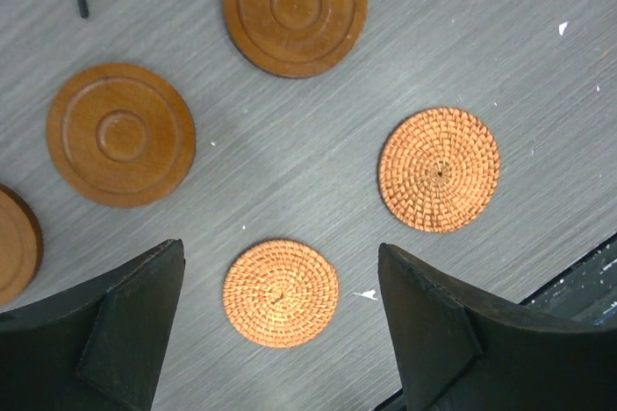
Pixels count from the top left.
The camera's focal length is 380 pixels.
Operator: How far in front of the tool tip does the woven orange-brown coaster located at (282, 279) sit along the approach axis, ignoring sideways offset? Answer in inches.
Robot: 3 inches.
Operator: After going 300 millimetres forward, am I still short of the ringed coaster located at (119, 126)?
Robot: Nope.
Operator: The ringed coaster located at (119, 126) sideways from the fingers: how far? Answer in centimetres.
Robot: 13 centimetres to the left.
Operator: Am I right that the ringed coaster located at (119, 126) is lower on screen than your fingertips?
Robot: Nope.
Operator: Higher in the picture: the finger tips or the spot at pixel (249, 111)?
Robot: The spot at pixel (249, 111).
